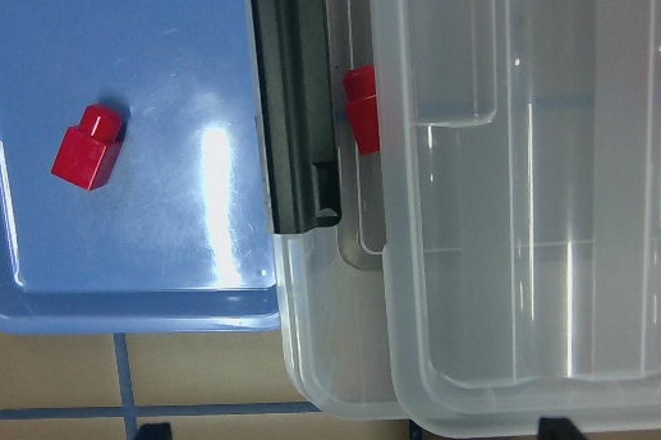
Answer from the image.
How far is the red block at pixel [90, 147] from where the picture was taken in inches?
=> about 16.5 in
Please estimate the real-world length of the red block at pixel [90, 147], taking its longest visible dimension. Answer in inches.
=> about 2.3 in
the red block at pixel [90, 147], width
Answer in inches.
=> about 1.5 in
